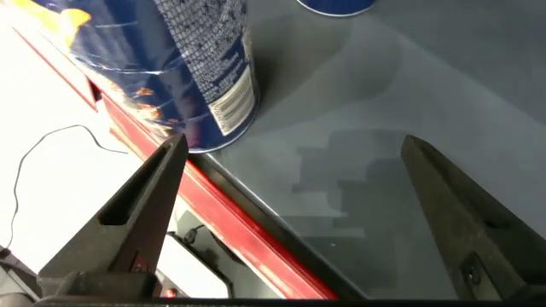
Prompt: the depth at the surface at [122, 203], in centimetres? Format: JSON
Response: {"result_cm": 8.4}

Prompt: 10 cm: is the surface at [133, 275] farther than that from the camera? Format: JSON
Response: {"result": false}

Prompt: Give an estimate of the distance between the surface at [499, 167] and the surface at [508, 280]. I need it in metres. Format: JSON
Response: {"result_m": 0.099}

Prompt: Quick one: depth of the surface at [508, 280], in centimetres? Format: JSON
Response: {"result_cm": 6.8}

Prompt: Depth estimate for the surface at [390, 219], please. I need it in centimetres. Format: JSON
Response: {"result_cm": 13.6}

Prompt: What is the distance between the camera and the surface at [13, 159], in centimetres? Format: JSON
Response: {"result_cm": 113.5}

